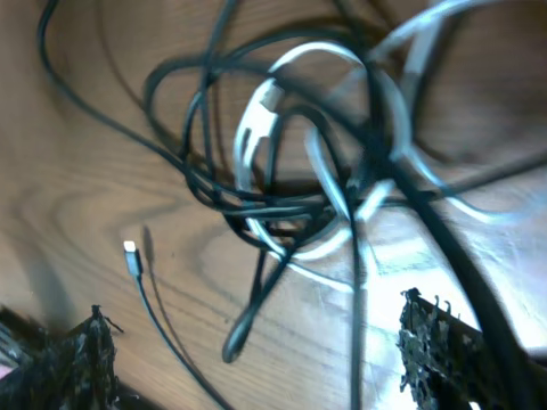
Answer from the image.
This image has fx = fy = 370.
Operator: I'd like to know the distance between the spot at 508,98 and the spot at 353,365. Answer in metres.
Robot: ~0.146 m
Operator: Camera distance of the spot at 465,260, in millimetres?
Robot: ~160 mm
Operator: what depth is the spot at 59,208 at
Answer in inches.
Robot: ~14.0 in
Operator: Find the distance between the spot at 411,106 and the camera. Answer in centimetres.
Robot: ~15.8 cm
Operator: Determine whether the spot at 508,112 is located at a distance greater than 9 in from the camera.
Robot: no
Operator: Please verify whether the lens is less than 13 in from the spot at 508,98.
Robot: yes
